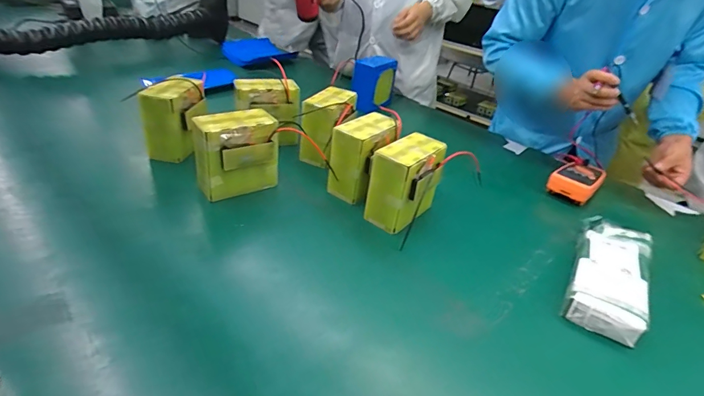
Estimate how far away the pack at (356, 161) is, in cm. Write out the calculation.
Edge pixels: (377, 112), (333, 196)
Real size ≈ 19.7 cm
Size in the image = √((377 − 333)² + (196 − 112)²) = 95 px
Focal length ≈ 400 px
Depth = focal length × real size / size in the image = 400 × 19.7 / 95 = 82.9 cm
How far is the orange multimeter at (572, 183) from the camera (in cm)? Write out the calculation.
Edge pixels: (553, 171), (598, 190)
Real size ≈ 11.6 cm
Size in the image = √((598 − 553)² + (190 − 171)²) = 49 px
Depth = focal length × real size / size in the image = 400 × 11.6 / 49 = 94.7 cm
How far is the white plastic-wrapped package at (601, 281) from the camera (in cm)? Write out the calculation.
Edge pixels: (626, 227), (600, 334)
Real size ≈ 18.9 cm
Size in the image = √((626 − 600)² + (334 − 227)²) = 110 px
Depth = focal length × real size / size in the image = 400 × 18.9 / 110 = 68.7 cm
